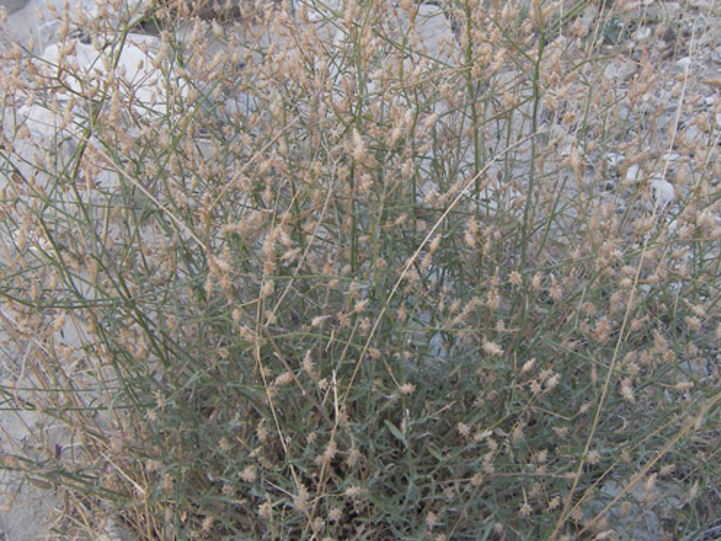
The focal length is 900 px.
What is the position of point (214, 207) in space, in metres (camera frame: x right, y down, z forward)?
(-0.25, -0.11, 1.57)

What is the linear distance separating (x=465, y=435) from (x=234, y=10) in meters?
2.68

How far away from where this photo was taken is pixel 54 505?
2.12 m

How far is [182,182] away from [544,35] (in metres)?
0.75

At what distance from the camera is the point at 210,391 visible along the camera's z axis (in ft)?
6.32

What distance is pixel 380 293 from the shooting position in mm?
1643

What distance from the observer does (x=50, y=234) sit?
167 centimetres

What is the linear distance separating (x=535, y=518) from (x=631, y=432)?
0.95 ft

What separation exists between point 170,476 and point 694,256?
125cm

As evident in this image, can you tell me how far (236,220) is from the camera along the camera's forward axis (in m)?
1.84

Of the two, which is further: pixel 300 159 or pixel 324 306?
pixel 300 159

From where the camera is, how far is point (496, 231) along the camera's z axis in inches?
71.6

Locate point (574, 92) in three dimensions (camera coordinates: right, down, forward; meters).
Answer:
(0.54, -0.45, 2.29)

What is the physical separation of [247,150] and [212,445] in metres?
0.70

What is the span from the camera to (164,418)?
1771 millimetres

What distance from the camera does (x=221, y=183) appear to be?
1854 millimetres

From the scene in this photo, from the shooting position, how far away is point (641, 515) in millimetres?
1823

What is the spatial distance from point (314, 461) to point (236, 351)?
0.27 meters

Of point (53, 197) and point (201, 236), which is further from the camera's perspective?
point (53, 197)

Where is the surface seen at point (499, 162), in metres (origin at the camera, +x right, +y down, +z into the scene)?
(0.31, -0.24, 2.05)
